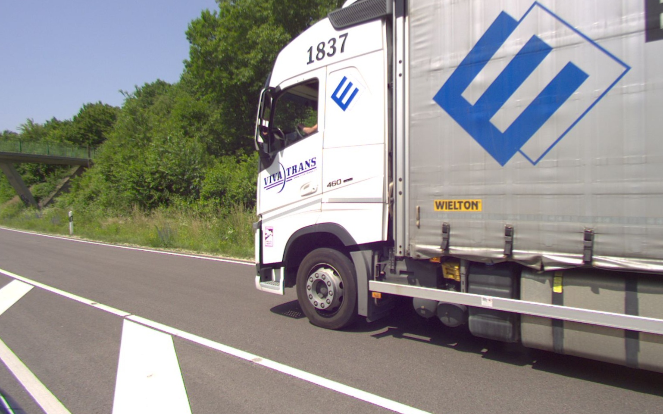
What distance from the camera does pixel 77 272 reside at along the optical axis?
9336mm

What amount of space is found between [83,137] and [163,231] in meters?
56.5

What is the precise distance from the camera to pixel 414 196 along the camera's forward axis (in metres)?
4.17

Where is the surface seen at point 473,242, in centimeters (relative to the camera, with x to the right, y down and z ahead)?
(126, 30, 375)

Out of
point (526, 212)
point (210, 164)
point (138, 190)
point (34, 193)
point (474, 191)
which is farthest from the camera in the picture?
point (34, 193)

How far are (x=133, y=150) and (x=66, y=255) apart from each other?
16450 mm

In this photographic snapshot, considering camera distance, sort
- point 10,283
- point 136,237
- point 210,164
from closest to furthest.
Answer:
point 10,283 < point 136,237 < point 210,164

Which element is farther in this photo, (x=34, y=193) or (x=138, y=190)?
(x=34, y=193)

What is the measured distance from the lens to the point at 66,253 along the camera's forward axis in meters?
13.1

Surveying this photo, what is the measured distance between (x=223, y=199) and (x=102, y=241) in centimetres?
519

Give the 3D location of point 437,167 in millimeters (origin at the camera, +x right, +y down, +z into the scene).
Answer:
(1100, -398, 4381)

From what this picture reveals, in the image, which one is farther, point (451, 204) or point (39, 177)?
point (39, 177)

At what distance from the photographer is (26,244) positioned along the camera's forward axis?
1638cm

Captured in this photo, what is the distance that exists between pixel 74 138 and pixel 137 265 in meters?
51.2

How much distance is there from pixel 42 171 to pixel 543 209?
5393 cm

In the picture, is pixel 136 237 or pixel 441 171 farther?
pixel 136 237

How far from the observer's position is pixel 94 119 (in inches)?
2474

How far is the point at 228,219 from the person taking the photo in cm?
1680

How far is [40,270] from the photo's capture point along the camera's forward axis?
31.7 ft

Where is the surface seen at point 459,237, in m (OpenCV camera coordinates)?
(1.14, 0.26, 3.76)

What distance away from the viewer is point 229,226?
638 inches

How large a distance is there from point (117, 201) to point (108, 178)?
3.04 metres

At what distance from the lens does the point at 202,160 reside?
22986 millimetres
